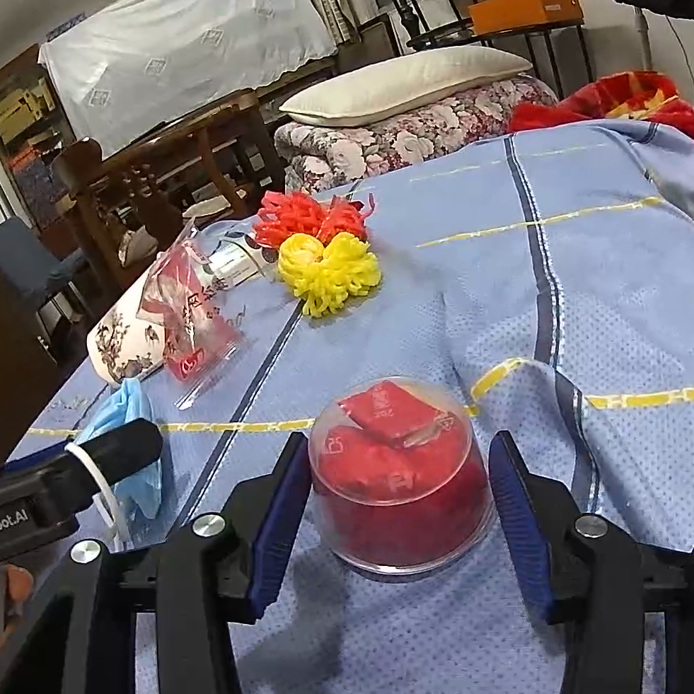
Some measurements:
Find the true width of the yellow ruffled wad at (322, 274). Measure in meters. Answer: 0.047 meters
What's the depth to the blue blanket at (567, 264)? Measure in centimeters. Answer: 19.9 centimeters
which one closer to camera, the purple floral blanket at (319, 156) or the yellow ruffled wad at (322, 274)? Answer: the yellow ruffled wad
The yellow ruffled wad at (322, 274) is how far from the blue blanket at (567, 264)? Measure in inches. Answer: 4.9 inches
